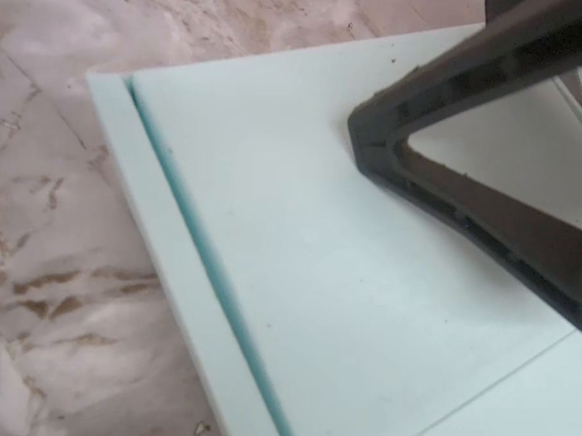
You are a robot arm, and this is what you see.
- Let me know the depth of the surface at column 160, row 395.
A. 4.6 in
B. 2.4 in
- A
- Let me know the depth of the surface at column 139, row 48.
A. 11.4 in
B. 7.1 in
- B
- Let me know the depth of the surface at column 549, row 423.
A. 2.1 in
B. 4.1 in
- B
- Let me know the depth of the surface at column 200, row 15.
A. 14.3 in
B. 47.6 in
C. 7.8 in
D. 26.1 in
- C
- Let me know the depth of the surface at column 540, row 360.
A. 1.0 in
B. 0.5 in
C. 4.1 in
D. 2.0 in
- C
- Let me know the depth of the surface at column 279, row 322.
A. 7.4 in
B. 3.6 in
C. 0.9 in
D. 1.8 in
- B
